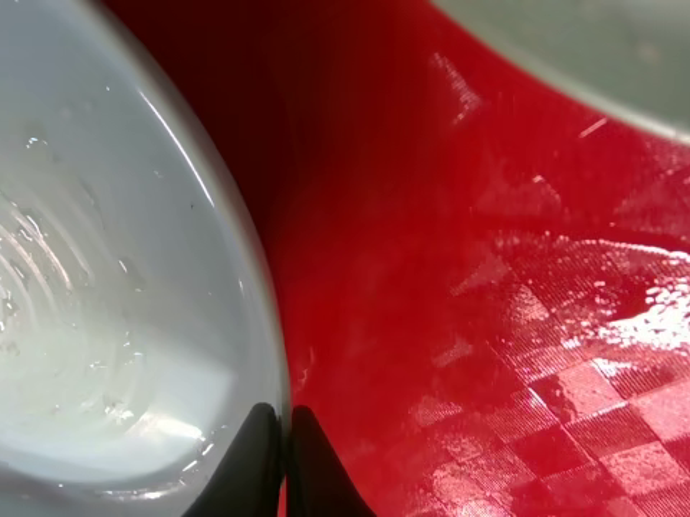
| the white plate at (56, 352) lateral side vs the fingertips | left |
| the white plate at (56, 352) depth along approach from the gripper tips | 2.8 cm |
